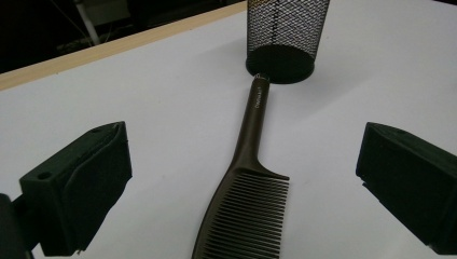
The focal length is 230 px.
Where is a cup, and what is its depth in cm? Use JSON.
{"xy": [286, 32], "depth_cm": 22.7}
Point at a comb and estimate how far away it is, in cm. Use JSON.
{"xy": [245, 205], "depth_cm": 15.9}
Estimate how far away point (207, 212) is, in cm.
15.5
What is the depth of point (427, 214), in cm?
6.4
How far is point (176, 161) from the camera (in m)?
0.197
